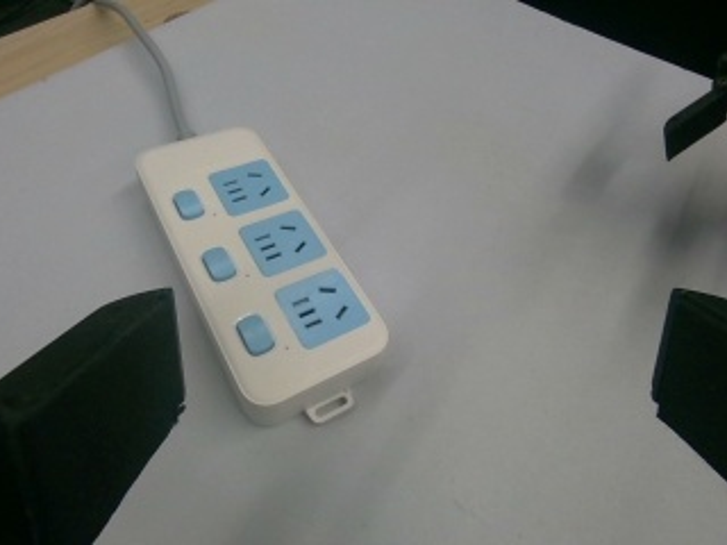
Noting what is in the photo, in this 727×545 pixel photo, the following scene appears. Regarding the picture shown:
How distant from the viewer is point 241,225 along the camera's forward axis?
24.9 cm

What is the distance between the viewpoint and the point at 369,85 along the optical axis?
1.247 ft

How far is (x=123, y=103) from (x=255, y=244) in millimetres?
173

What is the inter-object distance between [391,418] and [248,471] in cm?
6.7

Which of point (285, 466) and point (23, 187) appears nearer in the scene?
point (285, 466)

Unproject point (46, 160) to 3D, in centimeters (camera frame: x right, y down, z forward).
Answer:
(-18.9, -6.7, 29.6)

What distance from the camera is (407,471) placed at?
21.8cm

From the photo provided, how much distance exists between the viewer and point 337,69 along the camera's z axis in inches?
15.27

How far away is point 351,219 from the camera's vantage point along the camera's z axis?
300 millimetres

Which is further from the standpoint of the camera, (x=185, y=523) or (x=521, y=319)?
(x=521, y=319)

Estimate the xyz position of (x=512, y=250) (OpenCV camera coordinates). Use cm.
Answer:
(9.1, -1.3, 30.1)

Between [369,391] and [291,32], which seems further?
[291,32]

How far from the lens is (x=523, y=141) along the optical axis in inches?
14.39

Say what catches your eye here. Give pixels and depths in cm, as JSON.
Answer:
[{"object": "power strip", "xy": [266, 266], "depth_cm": 23.6}]

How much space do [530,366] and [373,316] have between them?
92mm

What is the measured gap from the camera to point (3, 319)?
236 millimetres

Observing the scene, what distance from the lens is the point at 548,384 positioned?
0.826 ft

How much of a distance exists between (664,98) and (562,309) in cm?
27.1
